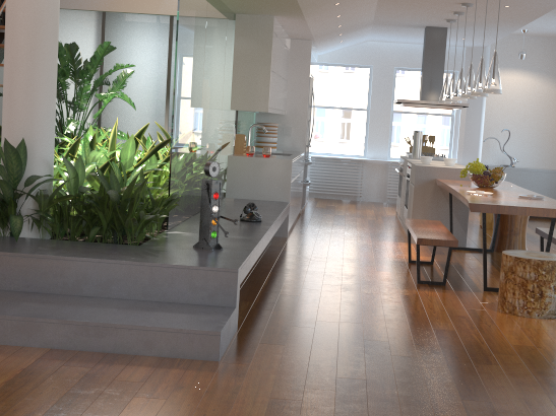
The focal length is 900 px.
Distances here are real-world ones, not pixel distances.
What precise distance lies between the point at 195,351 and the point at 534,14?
6675 mm

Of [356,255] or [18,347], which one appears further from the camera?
[356,255]

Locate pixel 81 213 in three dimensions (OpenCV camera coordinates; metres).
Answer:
(-1.25, 0.04, 5.79)

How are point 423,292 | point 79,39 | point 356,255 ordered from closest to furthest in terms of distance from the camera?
point 423,292 → point 356,255 → point 79,39

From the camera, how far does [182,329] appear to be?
4.51 metres

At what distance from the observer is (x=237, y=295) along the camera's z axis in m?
5.10

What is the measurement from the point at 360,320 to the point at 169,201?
5.19ft

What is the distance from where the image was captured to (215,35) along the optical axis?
319 inches

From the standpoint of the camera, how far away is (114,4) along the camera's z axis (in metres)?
9.90

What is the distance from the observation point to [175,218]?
6765 mm

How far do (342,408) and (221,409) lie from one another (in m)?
0.52

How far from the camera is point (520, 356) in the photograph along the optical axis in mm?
4957

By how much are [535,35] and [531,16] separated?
355 centimetres

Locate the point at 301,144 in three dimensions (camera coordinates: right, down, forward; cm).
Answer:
(31, -83, 1179)

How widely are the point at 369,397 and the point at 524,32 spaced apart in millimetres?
9764

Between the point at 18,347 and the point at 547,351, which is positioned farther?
the point at 547,351

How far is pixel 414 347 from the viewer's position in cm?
502

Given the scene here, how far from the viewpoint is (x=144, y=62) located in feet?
32.9

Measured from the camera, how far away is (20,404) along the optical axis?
371 centimetres

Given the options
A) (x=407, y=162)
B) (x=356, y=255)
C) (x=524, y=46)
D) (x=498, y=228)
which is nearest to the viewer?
(x=356, y=255)

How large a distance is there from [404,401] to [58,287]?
7.14 feet

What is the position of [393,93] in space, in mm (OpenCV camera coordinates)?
(1849, -1823, 14321)

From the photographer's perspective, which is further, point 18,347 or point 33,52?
point 33,52
